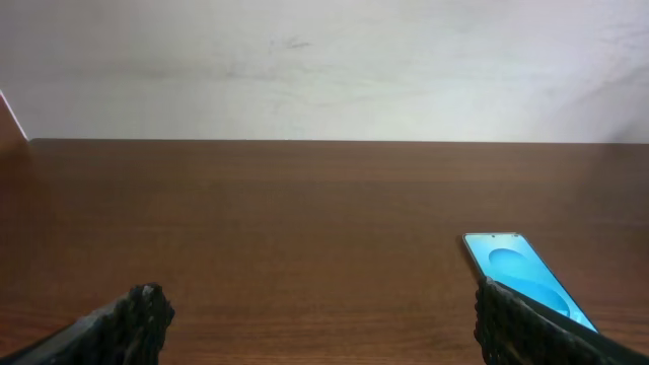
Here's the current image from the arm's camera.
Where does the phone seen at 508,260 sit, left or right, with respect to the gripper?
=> Right
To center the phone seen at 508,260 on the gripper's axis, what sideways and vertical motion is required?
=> 19.0 centimetres right, then 14.9 centimetres down
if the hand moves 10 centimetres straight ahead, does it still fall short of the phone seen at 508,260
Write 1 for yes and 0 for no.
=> 1
